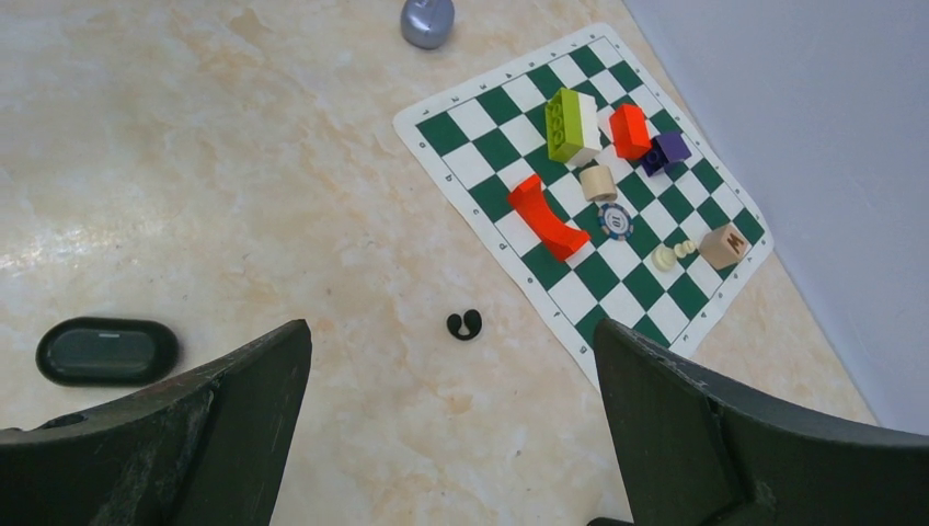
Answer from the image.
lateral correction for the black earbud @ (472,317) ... right
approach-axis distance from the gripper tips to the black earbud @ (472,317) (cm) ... 12.5
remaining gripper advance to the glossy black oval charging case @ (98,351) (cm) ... 5.2
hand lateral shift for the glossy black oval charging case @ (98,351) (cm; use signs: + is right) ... -19.9
